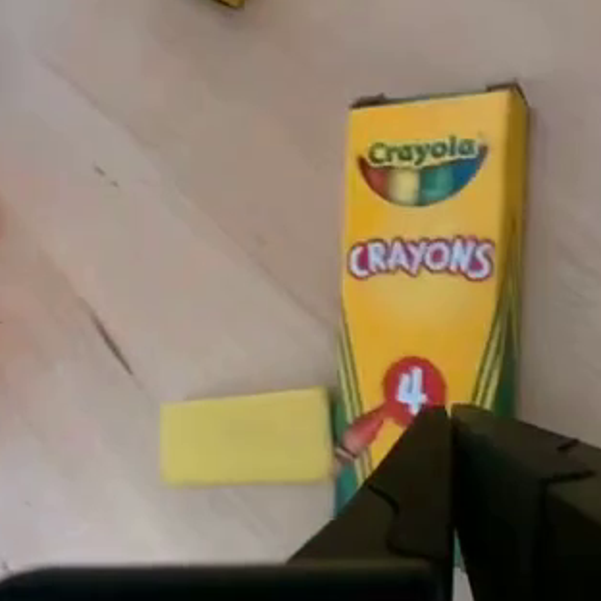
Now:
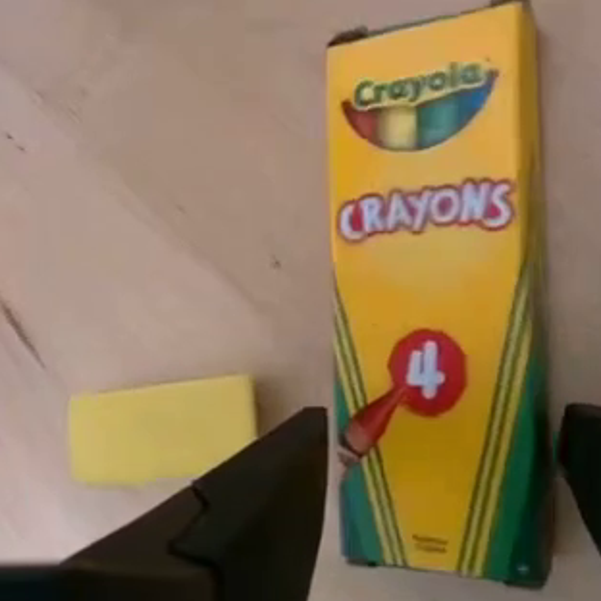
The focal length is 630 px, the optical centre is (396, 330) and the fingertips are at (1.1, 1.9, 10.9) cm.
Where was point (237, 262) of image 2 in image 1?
[309, 288]
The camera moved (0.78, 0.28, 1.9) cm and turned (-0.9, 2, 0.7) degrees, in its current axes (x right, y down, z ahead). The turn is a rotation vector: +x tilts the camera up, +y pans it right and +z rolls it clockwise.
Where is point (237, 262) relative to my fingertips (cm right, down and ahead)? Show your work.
Match in image 1: (309, 288)
Lens distortion: small
Corrected for the turn = (309, 288) rotated by (0.9, -2, -0.7) degrees = (286, 279)
Disparity in x = 286 − 237 = 49 px
Pixels from centre = 286 − 396 = -110 px
Depth = (focal length × move right − pixels from centre × move ahead) ÷ disparity = (630 × 0.78 − (-110) × 1.9) ÷ 49 = (491.4 − (-209)) ÷ 49 = 700.4 ÷ 49 = 14.3 cm
Right of the camera = (x − centre x) × depth ÷ focal length = (237 − 396) × 14.3 ÷ 630 = -3.6 cm
Down from the camera = (y − centre y) × depth ÷ focal length = (262 − 330) × 14.3 ÷ 630 = -1.5 cm
From the fingertips = (right, down, depth) − fingertips = (-3.6, -1.5, 14.3) − (1.1, 1.9, 10.9) = (-4.7, -3.4, 3.4) cm
If I closed now, would that point be between the fingertips? no
